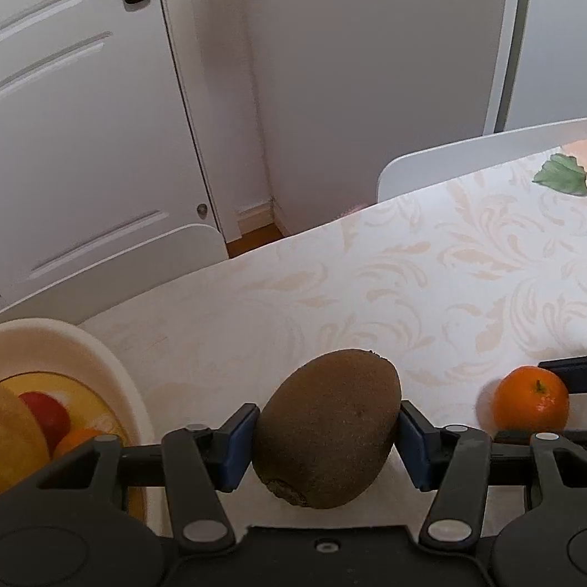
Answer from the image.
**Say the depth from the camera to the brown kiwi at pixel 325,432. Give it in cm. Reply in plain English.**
Measured from the camera, the brown kiwi at pixel 325,432 is 12.6 centimetres away.

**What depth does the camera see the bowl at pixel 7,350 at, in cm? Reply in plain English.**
The bowl at pixel 7,350 has a depth from the camera of 18.6 centimetres.

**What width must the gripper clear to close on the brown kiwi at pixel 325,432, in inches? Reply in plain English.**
Measured across, the brown kiwi at pixel 325,432 comes to 1.7 inches.

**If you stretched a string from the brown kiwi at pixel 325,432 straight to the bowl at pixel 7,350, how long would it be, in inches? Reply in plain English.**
The direct distance between the brown kiwi at pixel 325,432 and the bowl at pixel 7,350 works out to 7.6 inches.

